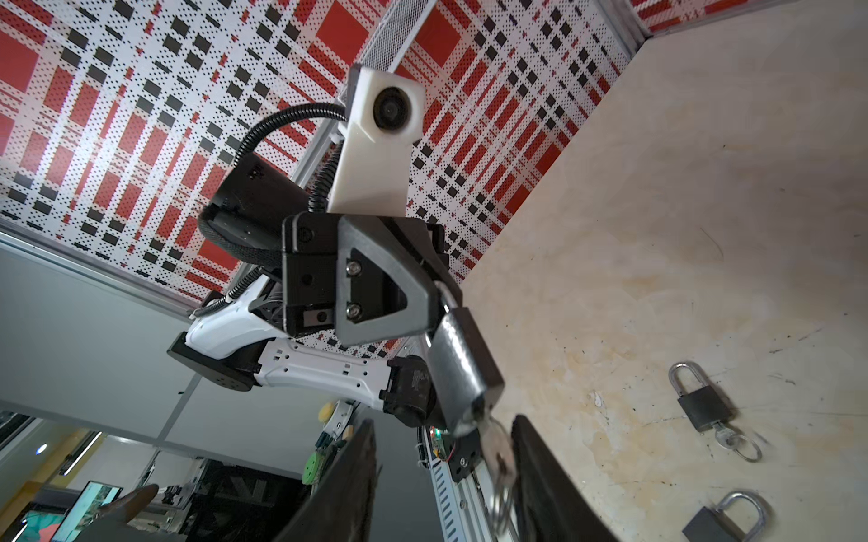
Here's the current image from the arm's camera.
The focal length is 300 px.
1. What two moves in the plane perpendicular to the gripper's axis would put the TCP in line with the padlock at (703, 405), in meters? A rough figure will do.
Right: 0.25 meters and down: 0.15 meters
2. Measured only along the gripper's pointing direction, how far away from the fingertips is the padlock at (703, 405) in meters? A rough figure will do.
0.13 meters
